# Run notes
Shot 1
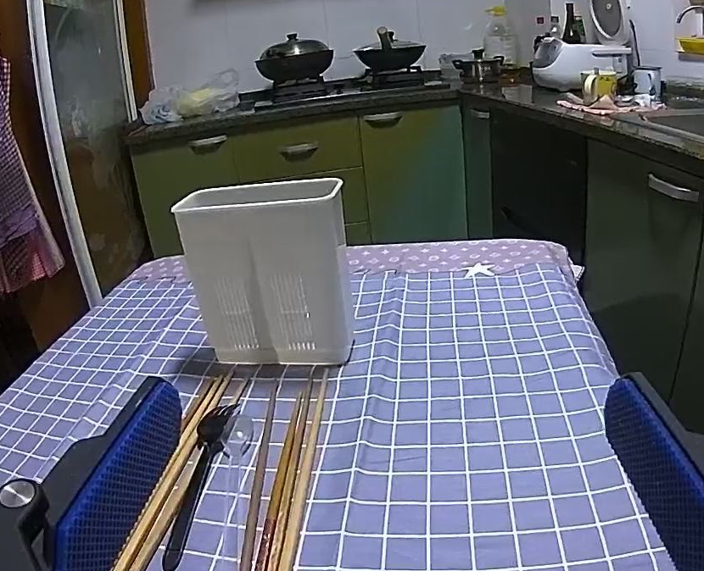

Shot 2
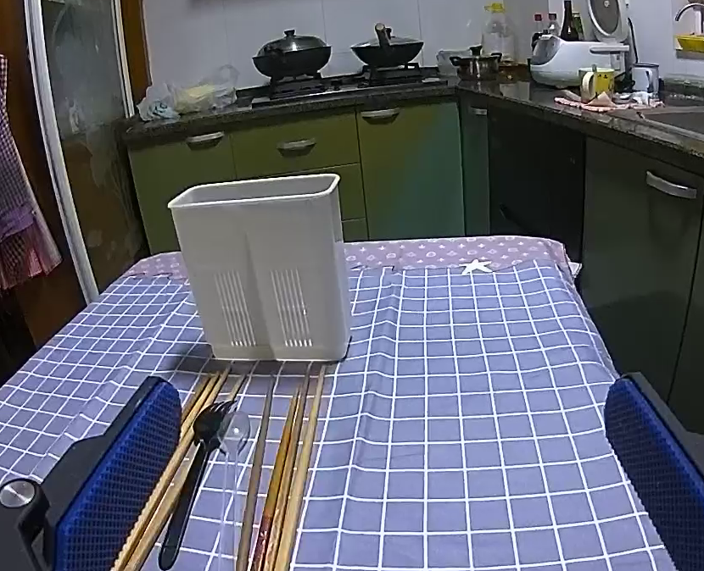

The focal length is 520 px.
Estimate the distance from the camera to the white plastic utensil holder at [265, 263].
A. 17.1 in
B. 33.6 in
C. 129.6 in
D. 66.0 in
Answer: A
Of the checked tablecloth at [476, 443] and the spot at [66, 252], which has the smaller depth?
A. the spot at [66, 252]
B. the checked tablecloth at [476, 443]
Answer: B
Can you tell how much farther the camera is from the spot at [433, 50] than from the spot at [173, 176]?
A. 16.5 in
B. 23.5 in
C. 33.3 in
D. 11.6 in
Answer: A
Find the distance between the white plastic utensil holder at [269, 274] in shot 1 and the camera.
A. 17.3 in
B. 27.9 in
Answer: A
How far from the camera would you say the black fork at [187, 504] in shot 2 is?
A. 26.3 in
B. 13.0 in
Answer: B
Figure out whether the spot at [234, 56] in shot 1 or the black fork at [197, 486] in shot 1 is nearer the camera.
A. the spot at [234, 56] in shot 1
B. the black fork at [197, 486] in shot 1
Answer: B
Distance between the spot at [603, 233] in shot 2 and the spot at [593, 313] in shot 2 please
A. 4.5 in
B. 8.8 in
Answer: B
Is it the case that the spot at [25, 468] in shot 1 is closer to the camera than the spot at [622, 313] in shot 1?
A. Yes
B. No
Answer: A
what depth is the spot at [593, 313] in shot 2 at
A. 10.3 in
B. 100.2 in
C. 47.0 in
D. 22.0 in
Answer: C
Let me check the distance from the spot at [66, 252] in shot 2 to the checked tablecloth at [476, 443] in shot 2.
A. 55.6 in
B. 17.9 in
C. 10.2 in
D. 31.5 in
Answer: A
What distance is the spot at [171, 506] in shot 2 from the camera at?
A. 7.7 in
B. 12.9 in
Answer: B
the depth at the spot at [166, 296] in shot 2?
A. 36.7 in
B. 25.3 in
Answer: B
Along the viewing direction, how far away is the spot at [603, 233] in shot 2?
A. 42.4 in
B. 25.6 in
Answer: A
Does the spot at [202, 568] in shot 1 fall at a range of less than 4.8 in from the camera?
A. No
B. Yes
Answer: A
